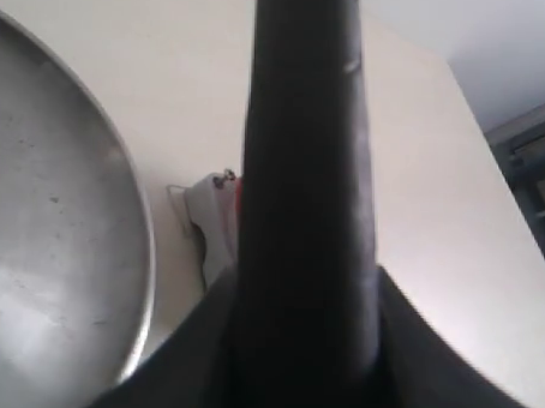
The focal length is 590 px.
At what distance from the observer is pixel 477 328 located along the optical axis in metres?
0.56

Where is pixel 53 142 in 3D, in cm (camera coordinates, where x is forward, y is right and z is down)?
(27.1, -9.8, -2.8)

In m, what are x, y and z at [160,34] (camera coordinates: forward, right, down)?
(0.379, -0.073, -0.110)

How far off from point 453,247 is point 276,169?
563mm

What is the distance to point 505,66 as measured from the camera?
1.10 metres

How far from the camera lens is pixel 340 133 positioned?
0.08 m

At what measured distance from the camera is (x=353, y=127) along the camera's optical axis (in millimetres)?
82

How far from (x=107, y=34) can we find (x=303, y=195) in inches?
11.67

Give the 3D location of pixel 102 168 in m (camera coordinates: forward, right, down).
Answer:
(0.279, -0.079, -0.017)

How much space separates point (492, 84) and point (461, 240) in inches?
25.12

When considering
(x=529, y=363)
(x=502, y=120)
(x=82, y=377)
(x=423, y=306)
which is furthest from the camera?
(x=502, y=120)

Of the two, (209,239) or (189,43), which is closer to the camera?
(209,239)

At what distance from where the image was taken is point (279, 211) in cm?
7.9

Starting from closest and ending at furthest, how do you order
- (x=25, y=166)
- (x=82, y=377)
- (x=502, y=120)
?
(x=82, y=377)
(x=25, y=166)
(x=502, y=120)

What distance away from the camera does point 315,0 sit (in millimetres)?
84

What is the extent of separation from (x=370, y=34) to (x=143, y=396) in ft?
2.31

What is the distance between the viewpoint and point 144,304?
25.7 cm

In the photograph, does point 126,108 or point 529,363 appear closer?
point 126,108

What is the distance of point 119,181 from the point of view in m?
0.28

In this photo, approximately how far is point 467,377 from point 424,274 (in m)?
0.46

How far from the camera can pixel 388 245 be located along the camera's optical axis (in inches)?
19.44

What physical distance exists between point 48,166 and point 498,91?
112.5 centimetres

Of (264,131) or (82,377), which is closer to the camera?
(264,131)
